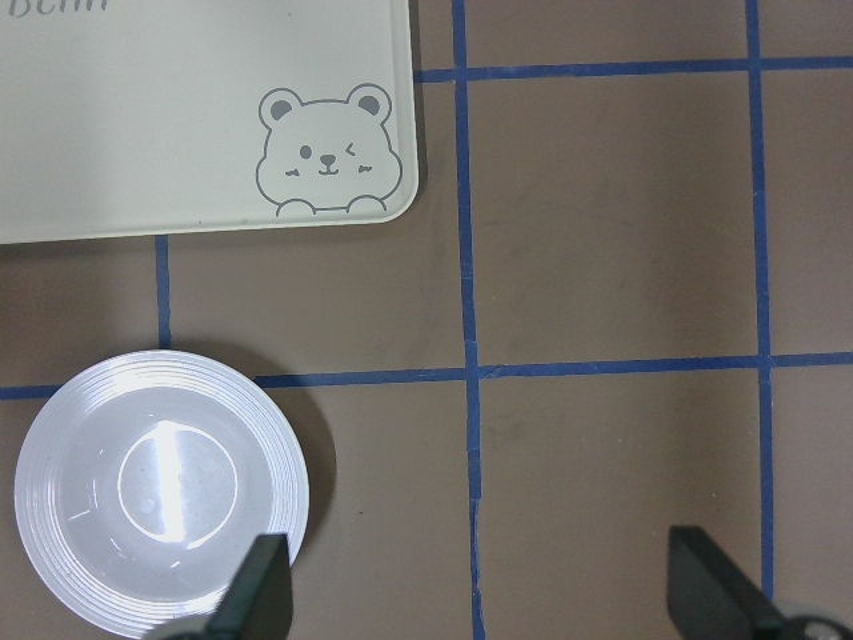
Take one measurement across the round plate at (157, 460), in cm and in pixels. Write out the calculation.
Real size ≈ 22.1 cm
Edge pixels: (32, 562), (279, 409)
Size in the image = √((279 − 32)² + (562 − 409)²) = 291 px
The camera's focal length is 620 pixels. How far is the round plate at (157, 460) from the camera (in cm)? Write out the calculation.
Depth = focal length × real size ÷ size in the image = 620 × 22.1 ÷ 291 = 47.1 cm
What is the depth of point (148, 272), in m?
0.495
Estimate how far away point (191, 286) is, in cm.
49.5
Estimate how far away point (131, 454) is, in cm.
48.9
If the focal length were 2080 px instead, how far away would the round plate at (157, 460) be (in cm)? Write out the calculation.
Depth = focal length × real size ÷ size in the image = 2080 × 22.1 ÷ 291 = 158.0 cm
